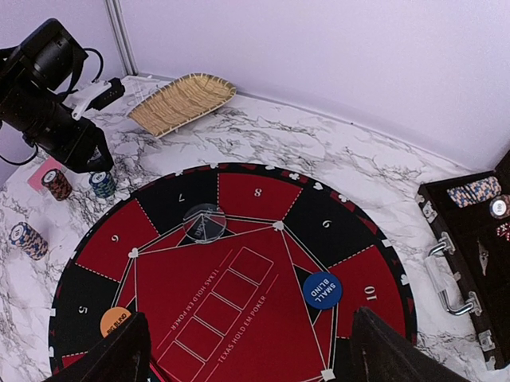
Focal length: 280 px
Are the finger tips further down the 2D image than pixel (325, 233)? yes
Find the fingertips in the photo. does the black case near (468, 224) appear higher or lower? higher
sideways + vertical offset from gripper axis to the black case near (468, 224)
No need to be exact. 33 centimetres to the right / 10 centimetres down
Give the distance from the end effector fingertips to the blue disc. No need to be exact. 24 centimetres
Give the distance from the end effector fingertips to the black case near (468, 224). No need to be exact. 40 centimetres
